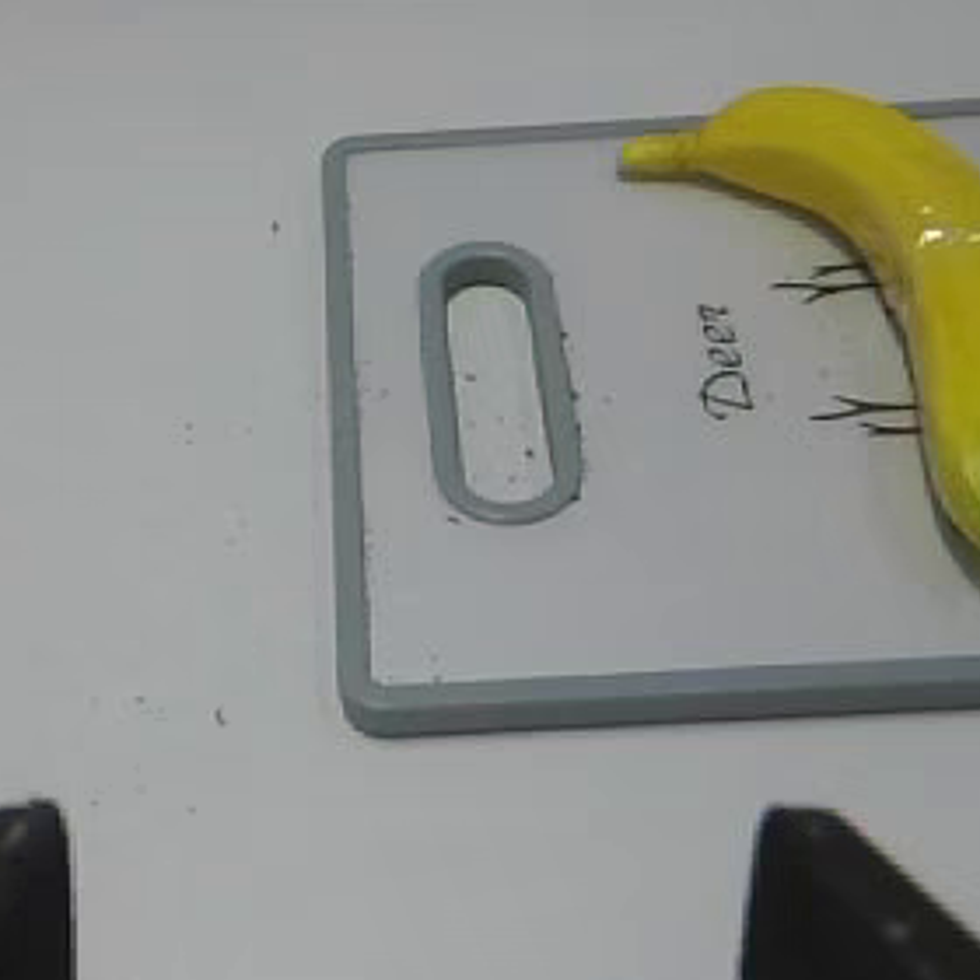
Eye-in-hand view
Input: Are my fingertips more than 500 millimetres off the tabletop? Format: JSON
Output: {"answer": false}
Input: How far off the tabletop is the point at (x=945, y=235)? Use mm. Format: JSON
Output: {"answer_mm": 38}
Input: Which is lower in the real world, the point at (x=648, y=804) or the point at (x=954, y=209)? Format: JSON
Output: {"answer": "point at (x=648, y=804)"}
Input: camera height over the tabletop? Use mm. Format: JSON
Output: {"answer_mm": 347}
